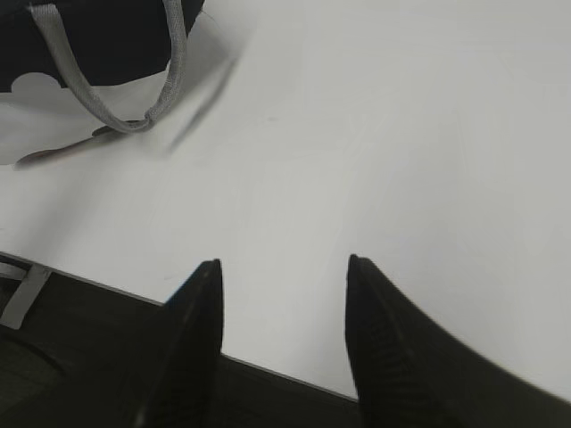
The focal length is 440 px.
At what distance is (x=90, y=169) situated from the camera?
504 mm

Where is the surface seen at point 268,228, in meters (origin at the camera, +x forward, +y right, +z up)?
(0.455, -0.019, -0.032)

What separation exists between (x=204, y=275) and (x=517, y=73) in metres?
0.575

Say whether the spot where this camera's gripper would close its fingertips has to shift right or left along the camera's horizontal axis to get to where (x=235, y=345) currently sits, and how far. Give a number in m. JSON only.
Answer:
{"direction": "left", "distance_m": 0.045}

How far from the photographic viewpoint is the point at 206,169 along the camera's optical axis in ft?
1.633

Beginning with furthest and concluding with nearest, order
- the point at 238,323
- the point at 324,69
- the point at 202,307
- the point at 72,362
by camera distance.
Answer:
the point at 72,362 > the point at 324,69 > the point at 238,323 > the point at 202,307

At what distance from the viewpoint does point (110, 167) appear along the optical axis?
0.505 meters

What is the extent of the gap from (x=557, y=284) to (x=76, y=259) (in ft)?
1.530

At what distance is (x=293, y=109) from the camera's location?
1.774 ft

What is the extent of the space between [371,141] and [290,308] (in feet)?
0.718

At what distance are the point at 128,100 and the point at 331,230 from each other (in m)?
0.258

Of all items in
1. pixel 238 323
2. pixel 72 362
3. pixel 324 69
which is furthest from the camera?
pixel 72 362

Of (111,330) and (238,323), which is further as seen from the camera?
(111,330)

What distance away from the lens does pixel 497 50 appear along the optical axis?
1.904 ft

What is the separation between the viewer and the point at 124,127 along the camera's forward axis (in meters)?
0.439

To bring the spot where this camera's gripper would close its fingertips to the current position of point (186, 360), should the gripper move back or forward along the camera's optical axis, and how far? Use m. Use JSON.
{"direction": "back", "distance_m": 0.040}

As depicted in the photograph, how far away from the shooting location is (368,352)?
0.097m

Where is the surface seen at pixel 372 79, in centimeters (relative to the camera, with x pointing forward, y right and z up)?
(56.1, 10.9, 15.1)

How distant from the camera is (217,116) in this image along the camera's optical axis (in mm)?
540

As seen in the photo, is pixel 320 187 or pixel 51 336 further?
pixel 51 336

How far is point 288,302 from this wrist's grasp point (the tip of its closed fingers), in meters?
0.301

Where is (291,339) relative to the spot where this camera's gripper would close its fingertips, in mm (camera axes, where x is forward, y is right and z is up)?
(274, 4, -102)

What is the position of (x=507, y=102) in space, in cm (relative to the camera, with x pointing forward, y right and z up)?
(53.2, 26.5, 11.4)

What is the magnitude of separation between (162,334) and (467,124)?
50.8 centimetres

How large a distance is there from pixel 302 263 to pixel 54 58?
288mm

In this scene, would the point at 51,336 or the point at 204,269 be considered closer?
the point at 204,269

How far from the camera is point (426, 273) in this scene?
42.3 cm
